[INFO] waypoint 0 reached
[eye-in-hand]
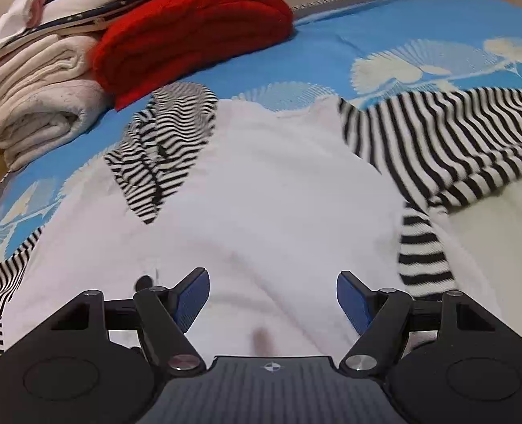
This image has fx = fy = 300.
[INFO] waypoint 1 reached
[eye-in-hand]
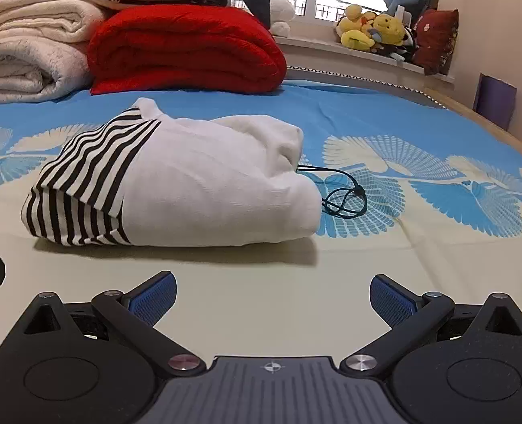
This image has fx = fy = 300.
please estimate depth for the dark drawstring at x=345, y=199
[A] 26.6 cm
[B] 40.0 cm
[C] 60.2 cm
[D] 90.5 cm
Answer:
[B] 40.0 cm
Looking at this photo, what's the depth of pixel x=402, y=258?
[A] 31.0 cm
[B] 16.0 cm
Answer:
[A] 31.0 cm
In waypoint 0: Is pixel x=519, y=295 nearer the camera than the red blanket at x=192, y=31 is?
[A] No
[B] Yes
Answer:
[B] Yes
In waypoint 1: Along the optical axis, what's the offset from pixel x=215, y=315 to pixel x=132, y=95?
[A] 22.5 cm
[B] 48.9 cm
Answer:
[B] 48.9 cm
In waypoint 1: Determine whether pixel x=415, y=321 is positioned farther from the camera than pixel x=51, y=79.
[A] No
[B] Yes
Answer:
[A] No
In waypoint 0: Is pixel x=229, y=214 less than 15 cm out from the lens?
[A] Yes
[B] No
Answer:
[B] No
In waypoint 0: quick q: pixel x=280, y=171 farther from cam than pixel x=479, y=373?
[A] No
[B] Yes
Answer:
[B] Yes
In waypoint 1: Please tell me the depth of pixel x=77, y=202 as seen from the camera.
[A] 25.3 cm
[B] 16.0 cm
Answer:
[A] 25.3 cm
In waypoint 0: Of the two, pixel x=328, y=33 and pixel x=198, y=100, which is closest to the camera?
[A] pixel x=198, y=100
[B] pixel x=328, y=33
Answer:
[A] pixel x=198, y=100
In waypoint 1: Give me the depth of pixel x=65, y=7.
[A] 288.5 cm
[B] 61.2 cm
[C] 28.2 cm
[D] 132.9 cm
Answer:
[B] 61.2 cm
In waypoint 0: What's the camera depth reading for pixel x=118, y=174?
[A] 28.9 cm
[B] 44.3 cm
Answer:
[B] 44.3 cm
